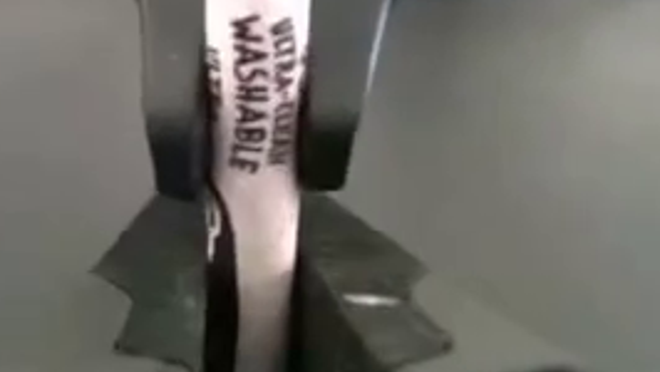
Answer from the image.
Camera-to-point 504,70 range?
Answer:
approx. 36.4 centimeters
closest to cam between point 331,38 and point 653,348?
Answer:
point 331,38
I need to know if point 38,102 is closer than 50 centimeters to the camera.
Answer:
yes
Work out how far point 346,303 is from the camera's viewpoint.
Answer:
approx. 8.4 centimeters
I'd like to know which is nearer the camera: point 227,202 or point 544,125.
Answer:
point 227,202
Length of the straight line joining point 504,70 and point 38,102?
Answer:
approx. 19.8 centimeters
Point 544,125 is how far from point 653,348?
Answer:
approx. 10.4 centimeters
